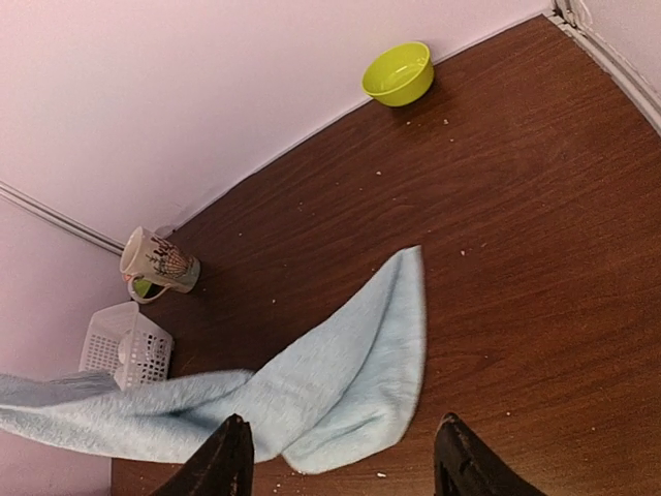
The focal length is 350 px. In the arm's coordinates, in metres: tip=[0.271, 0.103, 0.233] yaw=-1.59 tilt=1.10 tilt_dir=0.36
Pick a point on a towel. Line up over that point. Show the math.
Towel: pixel (334, 400)
Going straight down, the gripper lands at: (502, 425)
Gap right in the picture ~ -0.162 m
Gap up in the picture ~ 0.044 m
Picture right, in the arm's axes = (cos(yaw), sin(yaw)) = (cos(-1.59), sin(-1.59)) = (-0.019, -1.000)
Picture up, in the arm's axes = (-sin(yaw), cos(yaw)) = (1.000, -0.019)
Move = gap right * picture right + gap up * picture up = -0.162 * (-0.019, -1.000) + 0.044 * (1.000, -0.019) = (0.047, 0.161) m
New position = tip + move = (0.271, 0.103) + (0.047, 0.161) = (0.318, 0.264) m
Length of the move = sqrt(0.047**2 + 0.161**2) = 0.168 m
Lined up before the move (within 0.02 m)? 0.168 >= 0.02, so no
